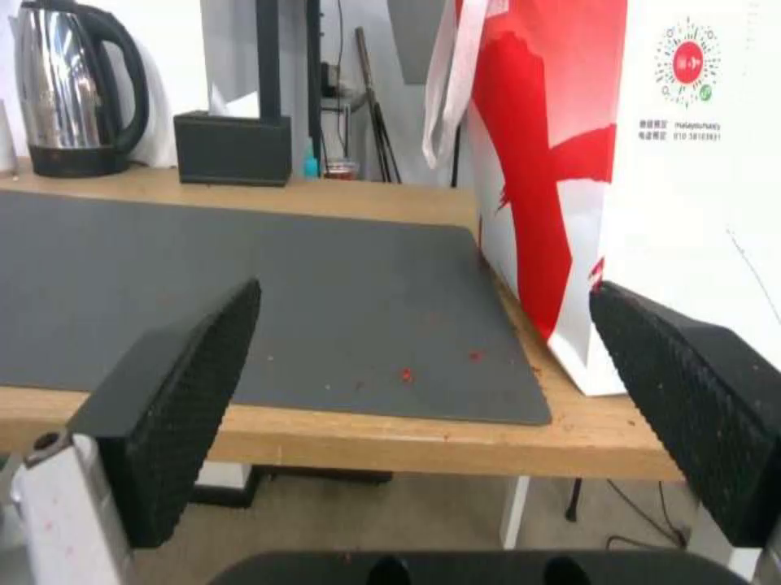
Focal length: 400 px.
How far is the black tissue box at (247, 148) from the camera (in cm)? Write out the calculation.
Physical size ≈ 21.2 cm
Opposite edges: (176, 146), (290, 150)
Size in pixels = √((290 - 176)² + (150 - 146)²) = 114 px
Depth = focal length × physical size / size in pixels = 400 × 21.2 / 114 = 74.4 cm
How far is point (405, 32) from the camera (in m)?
1.870
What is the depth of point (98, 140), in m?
0.765
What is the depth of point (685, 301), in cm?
30.2
